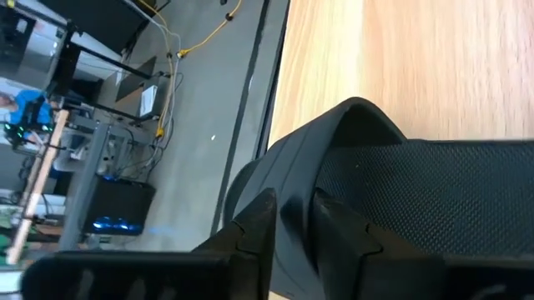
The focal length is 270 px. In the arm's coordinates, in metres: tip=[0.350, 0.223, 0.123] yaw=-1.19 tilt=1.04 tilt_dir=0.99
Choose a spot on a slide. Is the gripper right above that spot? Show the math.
Slide: pixel (296, 178)
Where the gripper would land: (384, 226)
Offset right in the picture ≈ 0.007 m, after correcting for the viewing angle (in raw pixels, the point is left of the landing spot)
Offset up in the picture ≈ 0.006 m
Picture right, in the arm's axes = (cos(yaw), sin(yaw)) = (cos(-1.19), sin(-1.19)) = (0.372, -0.928)
Picture up, in the arm's axes = (-sin(yaw), cos(yaw)) = (0.928, 0.372)
Move = offset right × picture right + offset up × picture up = 0.007 × (0.372, -0.928) + 0.006 × (0.928, 0.372) = (0.008, -0.004) m
Goal = tip + move = (0.350, 0.223) + (0.008, -0.004) = (0.358, 0.219) m
Length of the move = √(0.008² + (-0.004)²) = 0.009 m
Lined up (within 0.02 m)? 0.009 < 0.02, so yes
